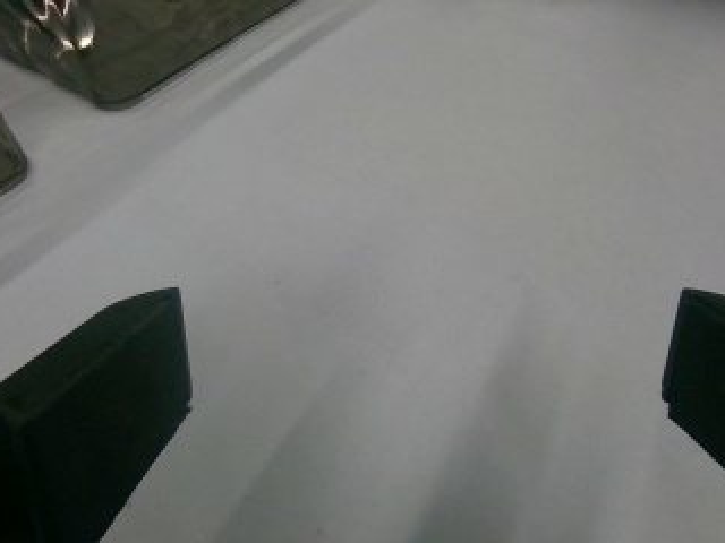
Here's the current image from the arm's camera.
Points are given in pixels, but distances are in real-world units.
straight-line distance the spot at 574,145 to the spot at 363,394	0.150 m
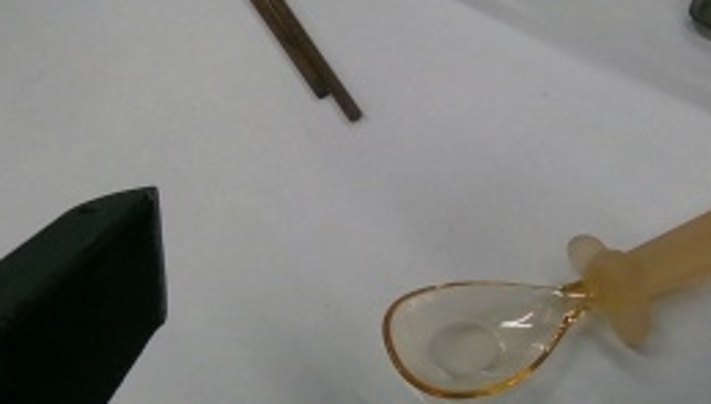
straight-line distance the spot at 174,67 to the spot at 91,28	0.055 m
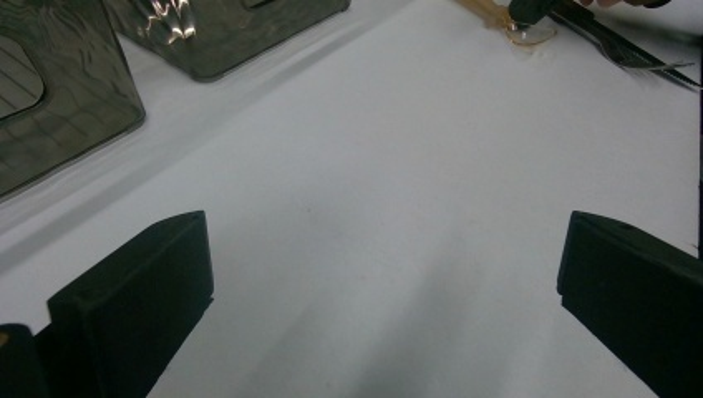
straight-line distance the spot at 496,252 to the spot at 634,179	0.114 m
